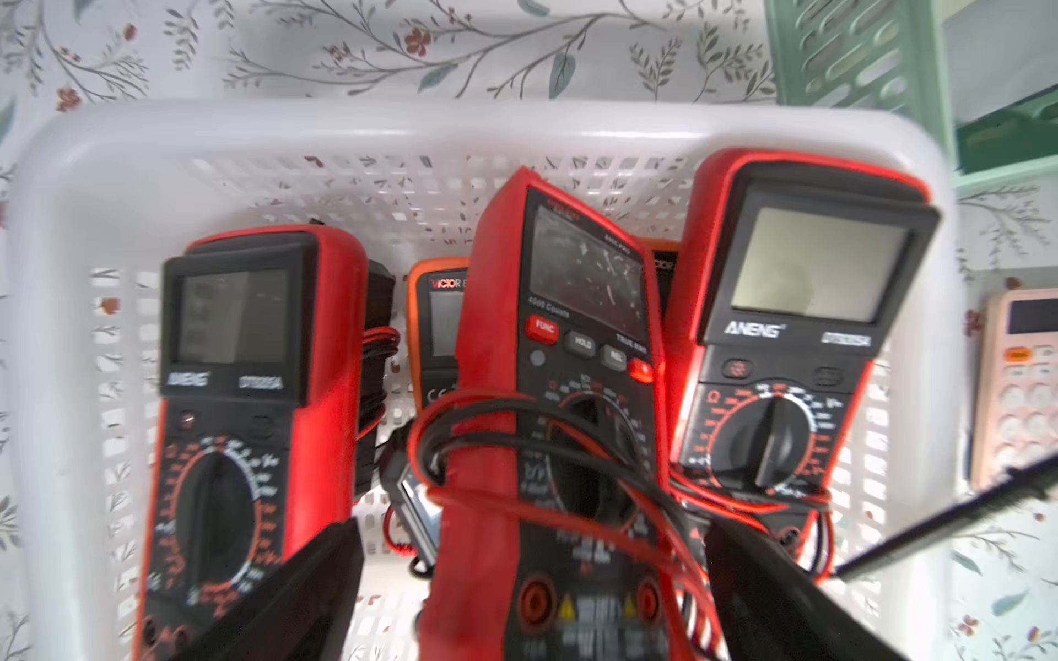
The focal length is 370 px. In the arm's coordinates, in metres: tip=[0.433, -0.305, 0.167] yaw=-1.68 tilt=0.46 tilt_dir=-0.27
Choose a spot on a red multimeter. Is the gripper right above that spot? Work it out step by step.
Red multimeter: pixel (560, 324)
Spot straight below the gripper: (528, 539)
Offset right in the picture ≈ 0.013 m
Offset up in the picture ≈ 0.052 m
Picture right, in the arm's axes = (cos(yaw), sin(yaw)) = (cos(-1.68), sin(-1.68)) = (-0.109, -0.994)
Picture up, in the arm's axes = (-sin(yaw), cos(yaw)) = (0.994, -0.109)
Move = offset right × picture right + offset up × picture up = 0.013 × (-0.109, -0.994) + 0.052 × (0.994, -0.109) = (0.050, -0.019) m
Goal = tip + move = (0.433, -0.305) + (0.050, -0.019) = (0.483, -0.324) m
Distance to move = √(0.050² + (-0.019)²) = 0.053 m
Lined up (within 0.02 m)? 0.053 ≥ 0.02, so no
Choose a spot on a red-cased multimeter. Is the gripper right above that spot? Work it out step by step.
Red-cased multimeter: pixel (262, 315)
Spot straight below the gripper: (528, 539)
Offset right in the picture ≈ -0.097 m
Offset up in the picture ≈ 0.056 m
Picture right, in the arm's axes = (cos(yaw), sin(yaw)) = (cos(-1.68), sin(-1.68)) = (-0.109, -0.994)
Picture up, in the arm's axes = (-sin(yaw), cos(yaw)) = (0.994, -0.109)
Move = offset right × picture right + offset up × picture up = -0.097 × (-0.109, -0.994) + 0.056 × (0.994, -0.109) = (0.066, 0.090) m
Goal = tip + move = (0.433, -0.305) + (0.066, 0.090) = (0.499, -0.215) m
Distance to move = √(0.066² + 0.090²) = 0.112 m
Lined up (within 0.02 m)? 0.112 ≥ 0.02, so no
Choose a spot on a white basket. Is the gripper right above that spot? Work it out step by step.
White basket: pixel (141, 177)
Spot straight below the gripper: (528, 539)
Offset right in the picture ≈ -0.139 m
Offset up in the picture ≈ 0.103 m
Picture right, in the arm's axes = (cos(yaw), sin(yaw)) = (cos(-1.68), sin(-1.68)) = (-0.109, -0.994)
Picture up, in the arm's axes = (-sin(yaw), cos(yaw)) = (0.994, -0.109)
Move = offset right × picture right + offset up × picture up = -0.139 × (-0.109, -0.994) + 0.103 × (0.994, -0.109) = (0.118, 0.127) m
Goal = tip + move = (0.433, -0.305) + (0.118, 0.127) = (0.551, -0.178) m
Distance to move = √(0.118² + 0.127²) = 0.173 m
Lined up (within 0.02 m)? 0.173 ≥ 0.02, so no
